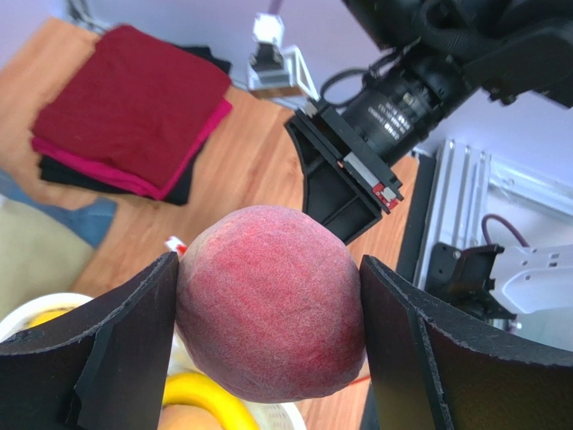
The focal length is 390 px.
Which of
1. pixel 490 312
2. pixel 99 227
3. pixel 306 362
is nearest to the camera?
pixel 306 362

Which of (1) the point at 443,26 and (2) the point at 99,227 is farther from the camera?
(2) the point at 99,227

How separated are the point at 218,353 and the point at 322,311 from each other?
0.04 meters

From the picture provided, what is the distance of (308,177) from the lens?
0.964 ft

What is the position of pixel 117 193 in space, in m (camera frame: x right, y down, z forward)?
(-0.248, -0.032, 0.559)

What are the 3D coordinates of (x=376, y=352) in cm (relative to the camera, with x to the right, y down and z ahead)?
(2.8, 4.2, 11.9)

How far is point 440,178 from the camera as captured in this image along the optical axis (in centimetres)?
68.5

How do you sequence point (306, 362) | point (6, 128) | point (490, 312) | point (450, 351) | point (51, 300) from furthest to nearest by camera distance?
1. point (6, 128)
2. point (490, 312)
3. point (51, 300)
4. point (306, 362)
5. point (450, 351)

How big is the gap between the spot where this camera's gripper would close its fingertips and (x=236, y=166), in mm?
486

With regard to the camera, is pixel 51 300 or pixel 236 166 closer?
pixel 51 300

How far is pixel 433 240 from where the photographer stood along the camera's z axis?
2.063ft

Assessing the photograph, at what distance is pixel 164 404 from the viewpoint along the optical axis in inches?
17.15

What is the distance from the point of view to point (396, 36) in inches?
10.07

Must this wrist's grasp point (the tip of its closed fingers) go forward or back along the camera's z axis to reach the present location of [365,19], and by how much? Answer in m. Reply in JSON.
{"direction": "forward", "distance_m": 0.107}

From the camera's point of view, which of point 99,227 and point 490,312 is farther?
point 99,227

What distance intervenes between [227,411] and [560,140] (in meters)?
0.66

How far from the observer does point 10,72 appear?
24.06 inches

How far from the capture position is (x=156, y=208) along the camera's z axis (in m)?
0.56

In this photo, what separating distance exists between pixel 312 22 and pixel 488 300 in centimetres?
46.0

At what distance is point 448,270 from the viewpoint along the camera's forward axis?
60.2 centimetres

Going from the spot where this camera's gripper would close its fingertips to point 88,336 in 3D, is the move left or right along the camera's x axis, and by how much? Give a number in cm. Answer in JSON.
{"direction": "left", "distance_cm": 3.2}

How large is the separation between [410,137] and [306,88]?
0.09 meters

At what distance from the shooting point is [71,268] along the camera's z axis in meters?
0.47

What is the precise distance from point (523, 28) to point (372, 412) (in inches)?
18.60

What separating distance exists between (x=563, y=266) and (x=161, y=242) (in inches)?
18.83

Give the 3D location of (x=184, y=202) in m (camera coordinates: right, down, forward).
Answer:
(-0.151, -0.018, 0.570)

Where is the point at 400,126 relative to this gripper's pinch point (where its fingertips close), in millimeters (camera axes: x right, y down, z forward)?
(85, -82, 124)
